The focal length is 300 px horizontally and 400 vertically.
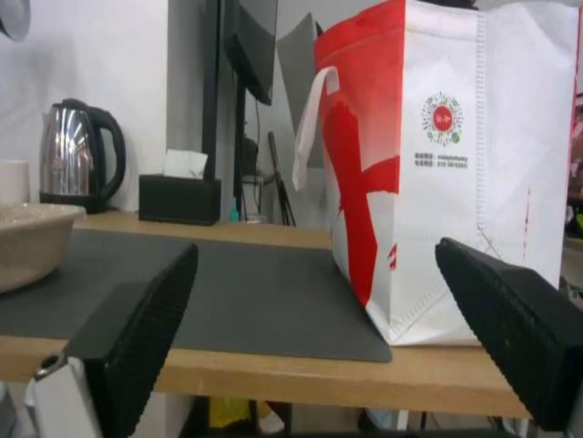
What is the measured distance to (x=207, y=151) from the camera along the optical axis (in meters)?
1.003

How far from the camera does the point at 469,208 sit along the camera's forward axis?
0.305 metres

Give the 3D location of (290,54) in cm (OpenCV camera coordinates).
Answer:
(-1.9, -79.6, 187.1)

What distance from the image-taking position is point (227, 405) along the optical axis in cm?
120.3

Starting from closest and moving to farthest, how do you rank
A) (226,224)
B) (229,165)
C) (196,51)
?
1. (226,224)
2. (196,51)
3. (229,165)

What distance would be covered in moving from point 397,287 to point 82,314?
1.132 ft

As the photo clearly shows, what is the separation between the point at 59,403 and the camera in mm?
63

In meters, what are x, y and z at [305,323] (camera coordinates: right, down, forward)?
(0.014, 0.091, 0.347)

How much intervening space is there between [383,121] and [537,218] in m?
0.179

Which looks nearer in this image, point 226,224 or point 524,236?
point 524,236

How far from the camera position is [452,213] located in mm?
306

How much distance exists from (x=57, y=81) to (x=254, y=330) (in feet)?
3.144

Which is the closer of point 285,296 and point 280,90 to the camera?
point 285,296

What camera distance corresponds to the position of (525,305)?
78mm

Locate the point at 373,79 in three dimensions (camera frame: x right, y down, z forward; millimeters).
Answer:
(87, -115, 320)

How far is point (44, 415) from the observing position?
0.061 m

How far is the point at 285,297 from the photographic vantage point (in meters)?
0.411

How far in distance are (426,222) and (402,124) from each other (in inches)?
3.18

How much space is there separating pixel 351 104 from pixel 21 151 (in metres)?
1.074

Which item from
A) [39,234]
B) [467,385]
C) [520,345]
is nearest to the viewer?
[520,345]

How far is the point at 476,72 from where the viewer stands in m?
0.307

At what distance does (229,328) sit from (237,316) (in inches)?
1.13

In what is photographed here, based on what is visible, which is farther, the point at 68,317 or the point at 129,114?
the point at 129,114
